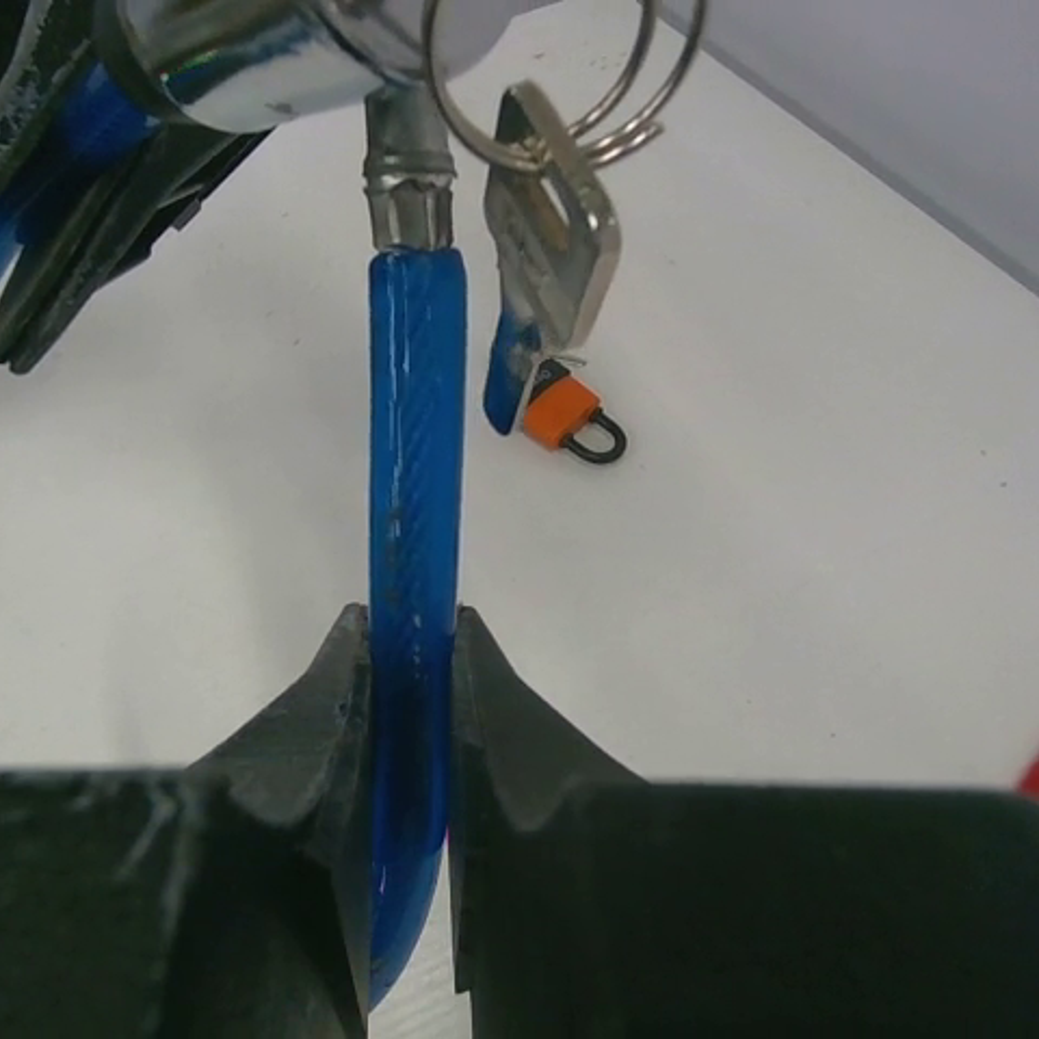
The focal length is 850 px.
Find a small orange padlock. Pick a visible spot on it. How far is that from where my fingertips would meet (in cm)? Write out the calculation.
Where the fingertips would meet: pixel (415, 625), depth ≈ 14.9 cm
Small orange padlock: pixel (561, 410), depth ≈ 47.7 cm
Forward = object depth - fingertip depth = 47.7 - 14.9 = 32.8 cm
Right of the fingertips ≈ 8.0 cm
Down from the fingertips ≈ -8.3 cm
Total distance = √(forward² + right² + down²) = √(32.8² + 8.0² + (-8.3)²) = 34.8 cm
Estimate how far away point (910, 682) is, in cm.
39.7
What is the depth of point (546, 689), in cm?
41.0
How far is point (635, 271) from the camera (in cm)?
56.6
